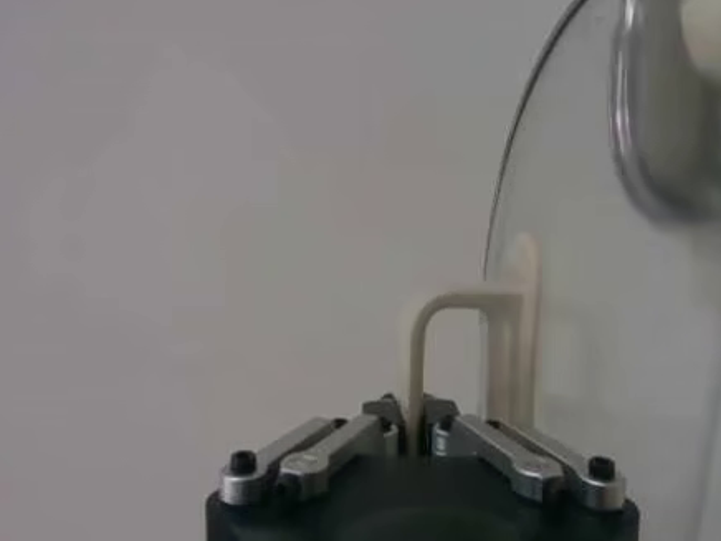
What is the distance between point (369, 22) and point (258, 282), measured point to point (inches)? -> 11.5 inches.
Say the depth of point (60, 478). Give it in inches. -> 25.9 inches.
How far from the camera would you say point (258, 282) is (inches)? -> 23.4 inches.
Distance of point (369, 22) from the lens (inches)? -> 21.5 inches.
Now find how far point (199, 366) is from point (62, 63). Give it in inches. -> 14.0 inches.
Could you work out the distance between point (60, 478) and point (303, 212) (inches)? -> 17.1 inches.
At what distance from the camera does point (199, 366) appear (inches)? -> 24.3 inches.
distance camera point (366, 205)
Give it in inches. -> 22.4 inches.
